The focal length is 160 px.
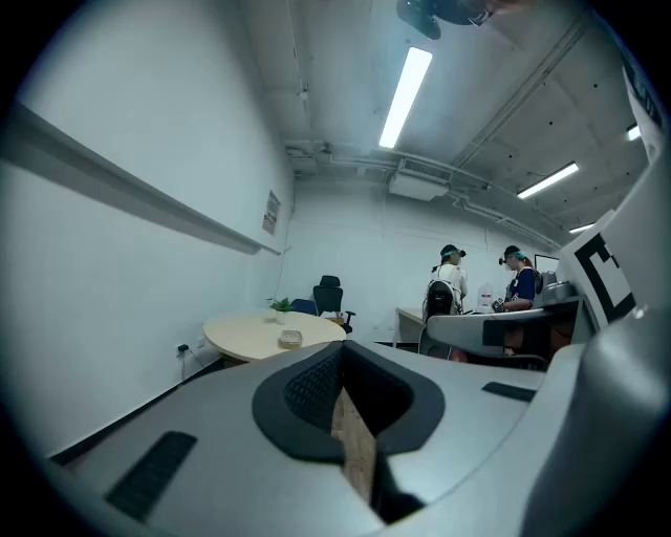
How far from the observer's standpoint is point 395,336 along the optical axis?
8.326 feet

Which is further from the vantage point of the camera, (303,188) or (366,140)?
(303,188)

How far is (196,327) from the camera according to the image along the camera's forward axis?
3.383ft

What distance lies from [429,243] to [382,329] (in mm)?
1818

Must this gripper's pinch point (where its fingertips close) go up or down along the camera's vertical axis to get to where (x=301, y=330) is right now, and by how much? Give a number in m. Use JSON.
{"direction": "down", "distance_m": 0.394}

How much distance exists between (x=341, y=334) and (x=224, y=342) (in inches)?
28.22

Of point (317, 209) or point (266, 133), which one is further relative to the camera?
point (317, 209)

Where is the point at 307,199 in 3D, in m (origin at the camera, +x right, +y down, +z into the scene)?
(-0.524, -1.202, 2.743)

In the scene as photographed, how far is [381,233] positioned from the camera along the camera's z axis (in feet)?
8.951

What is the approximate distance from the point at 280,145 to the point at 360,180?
151.2cm

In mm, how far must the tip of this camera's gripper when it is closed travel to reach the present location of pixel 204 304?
1584

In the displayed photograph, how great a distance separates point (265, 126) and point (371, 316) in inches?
120.30

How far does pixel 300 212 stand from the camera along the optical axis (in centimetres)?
272.0

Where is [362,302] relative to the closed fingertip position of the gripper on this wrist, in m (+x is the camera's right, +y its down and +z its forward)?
(0.427, 0.574, 2.502)

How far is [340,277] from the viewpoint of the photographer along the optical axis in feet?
8.659

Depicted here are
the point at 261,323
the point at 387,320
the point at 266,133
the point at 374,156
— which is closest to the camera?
the point at 261,323

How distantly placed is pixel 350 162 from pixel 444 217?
2151 mm

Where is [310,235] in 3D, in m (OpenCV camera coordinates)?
(-0.442, -0.521, 2.688)

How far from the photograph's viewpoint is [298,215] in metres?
2.713

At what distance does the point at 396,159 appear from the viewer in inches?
85.30

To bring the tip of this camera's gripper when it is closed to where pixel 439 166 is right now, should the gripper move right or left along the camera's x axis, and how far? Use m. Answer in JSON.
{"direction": "right", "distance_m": 1.554}

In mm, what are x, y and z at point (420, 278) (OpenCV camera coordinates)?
(1536, 236, 2676)

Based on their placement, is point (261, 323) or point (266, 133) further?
point (266, 133)

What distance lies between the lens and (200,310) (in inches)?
42.80

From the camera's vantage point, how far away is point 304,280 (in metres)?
2.614

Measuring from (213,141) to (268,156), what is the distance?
0.931m

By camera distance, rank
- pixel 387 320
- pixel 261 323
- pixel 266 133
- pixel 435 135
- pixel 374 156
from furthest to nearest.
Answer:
pixel 387 320
pixel 374 156
pixel 435 135
pixel 266 133
pixel 261 323
